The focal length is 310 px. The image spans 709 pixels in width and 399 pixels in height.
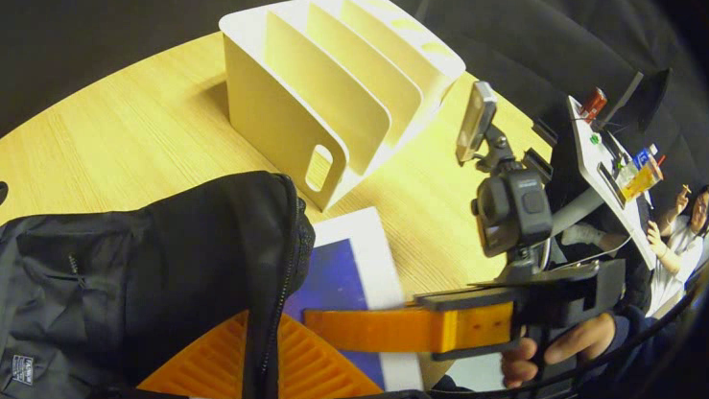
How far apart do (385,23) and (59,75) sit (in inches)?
21.89

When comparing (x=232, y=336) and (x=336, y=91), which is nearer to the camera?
(x=232, y=336)

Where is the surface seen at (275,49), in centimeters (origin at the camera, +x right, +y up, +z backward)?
(-9.1, 22.9, -35.7)

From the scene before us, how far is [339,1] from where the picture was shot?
41.4 cm

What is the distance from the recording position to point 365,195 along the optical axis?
17.01 inches

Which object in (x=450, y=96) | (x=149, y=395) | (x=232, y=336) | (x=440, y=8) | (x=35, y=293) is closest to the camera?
(x=149, y=395)

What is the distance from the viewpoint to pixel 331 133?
11.34 inches

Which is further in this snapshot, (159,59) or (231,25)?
(159,59)

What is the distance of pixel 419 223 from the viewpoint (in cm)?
44.0

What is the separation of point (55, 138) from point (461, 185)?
0.68 m

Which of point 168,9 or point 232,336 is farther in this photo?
point 168,9

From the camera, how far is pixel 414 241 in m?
0.42

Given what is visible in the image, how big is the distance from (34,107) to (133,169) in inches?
10.90

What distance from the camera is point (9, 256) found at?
0.535 feet

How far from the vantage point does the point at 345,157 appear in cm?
30.0

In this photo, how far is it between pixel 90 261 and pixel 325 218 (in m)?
0.29

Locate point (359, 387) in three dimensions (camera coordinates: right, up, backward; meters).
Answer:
(0.007, -0.069, -0.085)

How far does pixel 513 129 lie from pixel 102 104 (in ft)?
2.79

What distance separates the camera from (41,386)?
0.12m

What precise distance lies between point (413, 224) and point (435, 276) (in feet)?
0.29

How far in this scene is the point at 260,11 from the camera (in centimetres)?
31.1

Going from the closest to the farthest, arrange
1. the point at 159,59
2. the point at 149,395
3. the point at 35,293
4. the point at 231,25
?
the point at 149,395 → the point at 35,293 → the point at 231,25 → the point at 159,59

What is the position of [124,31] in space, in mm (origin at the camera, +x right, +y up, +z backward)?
(-353, 331, -330)
